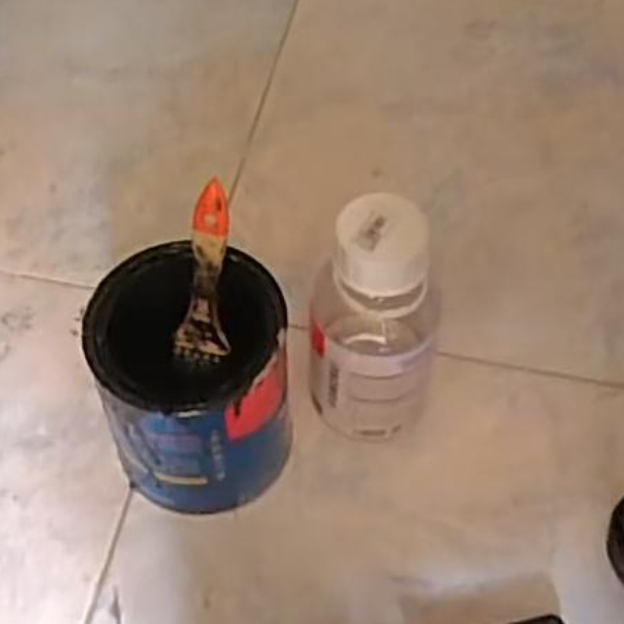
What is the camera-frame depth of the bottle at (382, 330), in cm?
55.3
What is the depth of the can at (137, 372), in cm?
56.1
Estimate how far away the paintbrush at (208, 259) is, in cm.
53.9
